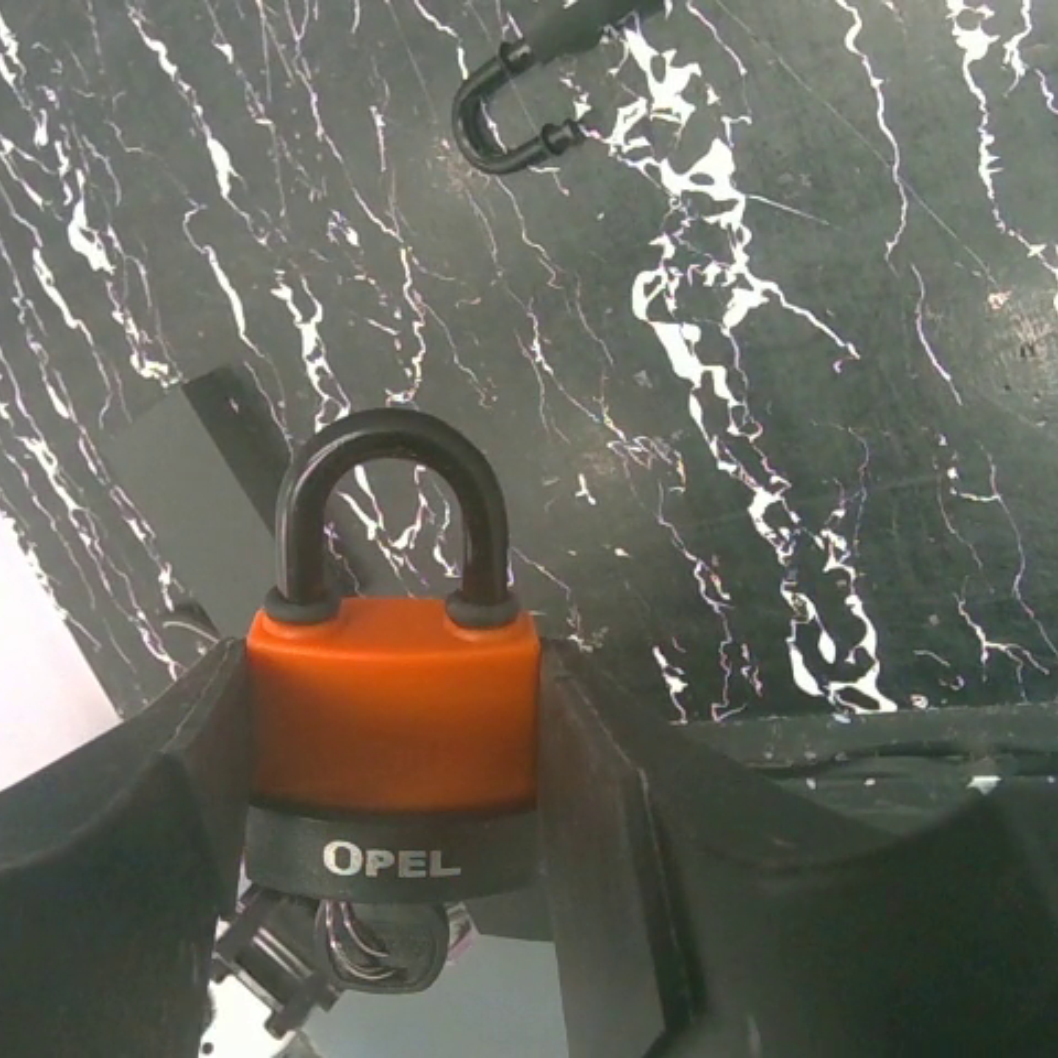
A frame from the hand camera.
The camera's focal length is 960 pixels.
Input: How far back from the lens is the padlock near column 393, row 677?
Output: roughly 0.132 m
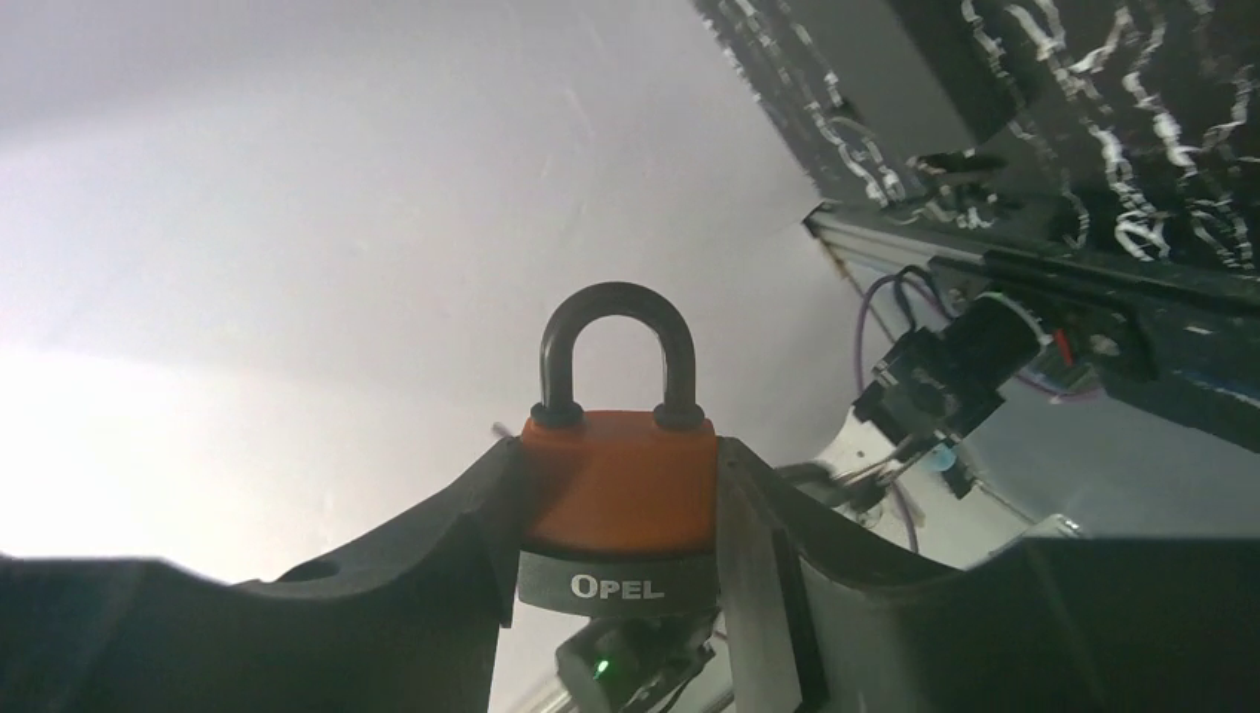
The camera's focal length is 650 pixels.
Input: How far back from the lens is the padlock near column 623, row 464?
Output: roughly 0.136 m
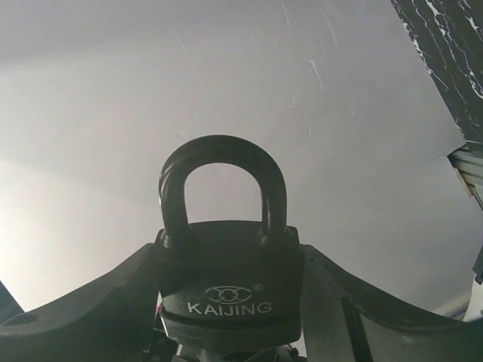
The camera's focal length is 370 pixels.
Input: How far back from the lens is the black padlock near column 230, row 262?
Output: roughly 0.128 m
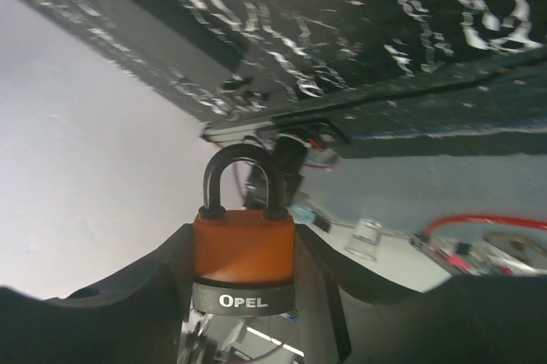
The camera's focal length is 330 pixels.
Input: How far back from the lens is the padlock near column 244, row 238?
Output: roughly 0.133 m
